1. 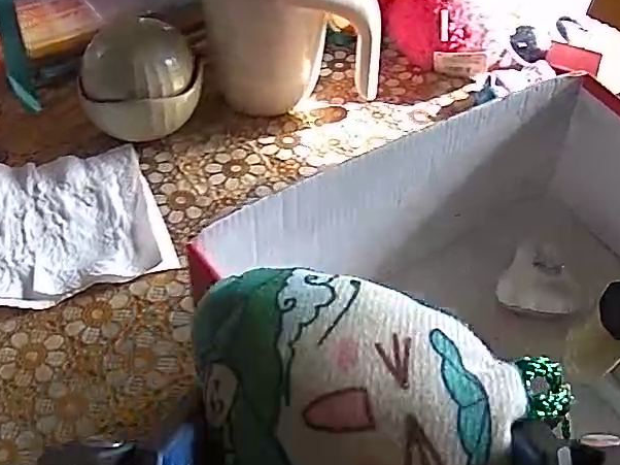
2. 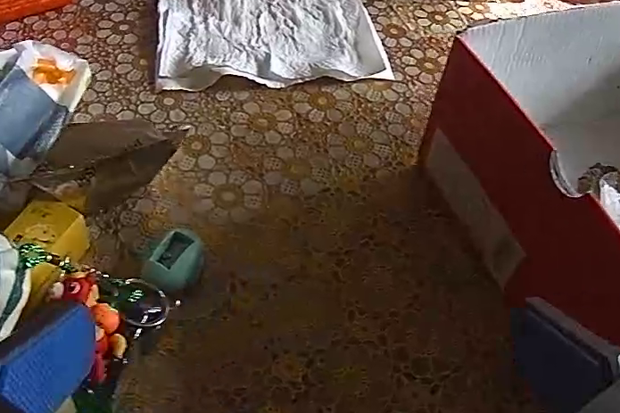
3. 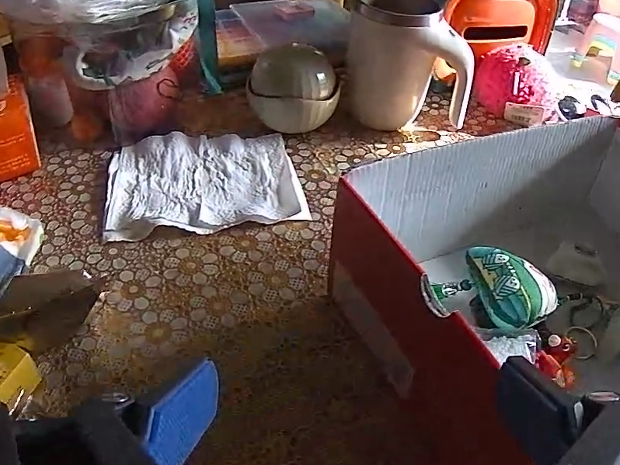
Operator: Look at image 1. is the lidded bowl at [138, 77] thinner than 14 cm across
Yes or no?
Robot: yes
